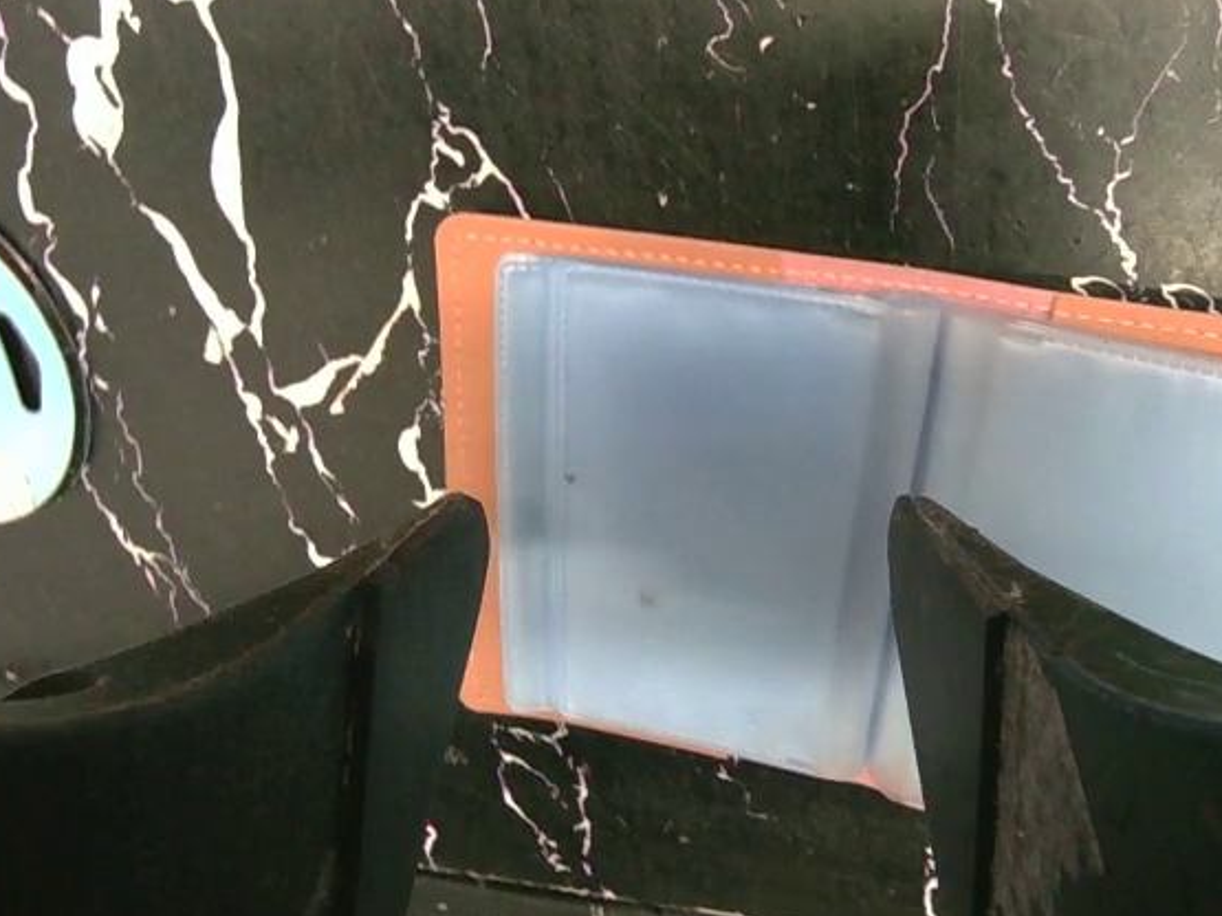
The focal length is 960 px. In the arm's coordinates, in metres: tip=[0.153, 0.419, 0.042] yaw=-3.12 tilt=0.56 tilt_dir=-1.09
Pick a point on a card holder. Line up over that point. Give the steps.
Card holder: pixel (725, 408)
Where the gripper would land: (710, 473)
Gap right in the picture ~ 0.002 m
Gap up in the picture ~ 0.013 m
Picture right, in the arm's axes = (cos(yaw), sin(yaw)) = (cos(-3.12), sin(-3.12)) = (-1.000, -0.022)
Picture up, in the arm's axes = (-sin(yaw), cos(yaw)) = (0.022, -1.000)
Move = gap right * picture right + gap up * picture up = 0.002 * (-1.000, -0.022) + 0.013 * (0.022, -1.000) = (-0.002, -0.013) m
Goal = tip + move = (0.153, 0.419) + (-0.002, -0.013) = (0.151, 0.406) m
Length of the move = sqrt((-0.002)**2 + (-0.013)**2) = 0.013 m
Lined up before moving (within 0.02 m)? 0.013 < 0.02, so yes
